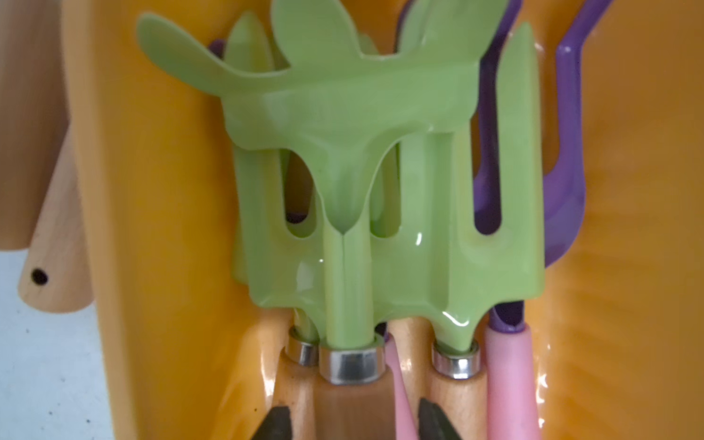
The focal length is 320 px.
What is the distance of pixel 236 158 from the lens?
8.7 centimetres

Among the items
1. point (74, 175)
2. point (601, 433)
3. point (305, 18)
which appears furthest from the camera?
point (601, 433)

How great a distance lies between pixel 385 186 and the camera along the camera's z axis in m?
0.094

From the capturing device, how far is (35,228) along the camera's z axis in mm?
100

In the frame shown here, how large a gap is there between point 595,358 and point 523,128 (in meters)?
0.093

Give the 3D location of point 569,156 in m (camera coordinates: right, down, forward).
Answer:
(0.076, -0.020, 0.114)

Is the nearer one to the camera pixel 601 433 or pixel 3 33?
pixel 3 33

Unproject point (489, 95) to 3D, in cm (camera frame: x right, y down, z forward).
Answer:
(4.3, -3.6, 10.2)

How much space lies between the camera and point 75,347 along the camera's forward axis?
0.126m

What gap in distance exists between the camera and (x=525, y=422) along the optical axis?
0.113 meters

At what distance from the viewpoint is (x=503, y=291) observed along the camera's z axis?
99 millimetres

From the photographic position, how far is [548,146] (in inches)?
4.68

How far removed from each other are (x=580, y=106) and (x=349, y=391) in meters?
0.116

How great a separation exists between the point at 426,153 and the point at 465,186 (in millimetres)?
15

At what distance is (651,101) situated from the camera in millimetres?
102

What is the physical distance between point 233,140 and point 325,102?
2.6cm

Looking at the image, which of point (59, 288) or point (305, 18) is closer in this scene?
point (305, 18)

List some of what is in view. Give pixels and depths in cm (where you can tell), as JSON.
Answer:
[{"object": "rake", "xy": [345, 100], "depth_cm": 7.8}, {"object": "yellow-orange storage box", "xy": [153, 198]}]
